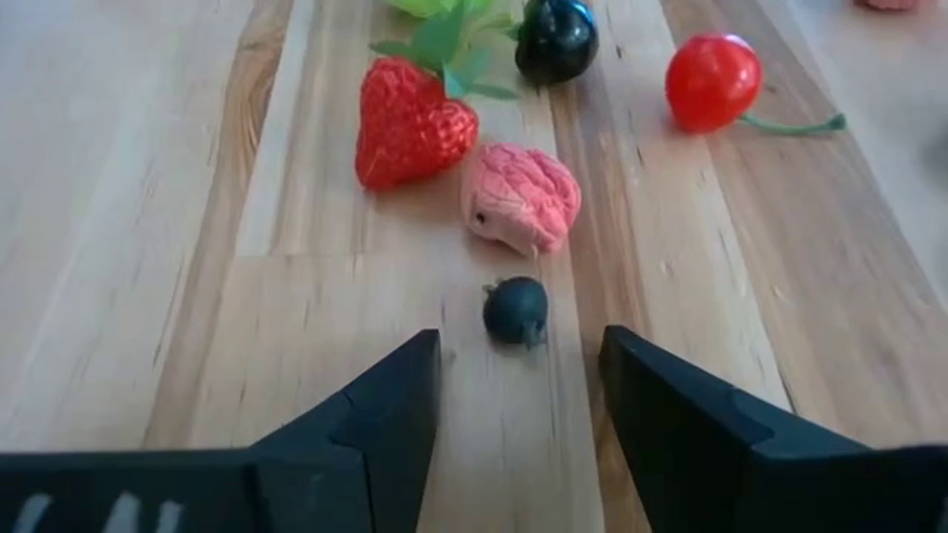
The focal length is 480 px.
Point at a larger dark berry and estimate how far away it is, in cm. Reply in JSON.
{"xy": [556, 36], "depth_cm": 13.6}
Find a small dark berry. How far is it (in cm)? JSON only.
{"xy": [516, 310], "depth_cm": 10.5}
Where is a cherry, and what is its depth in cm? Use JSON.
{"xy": [713, 79], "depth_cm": 12.6}
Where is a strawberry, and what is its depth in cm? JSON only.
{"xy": [411, 122], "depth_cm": 11.4}
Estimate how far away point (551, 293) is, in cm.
11.8
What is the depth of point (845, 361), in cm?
11.0
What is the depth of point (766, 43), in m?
0.157
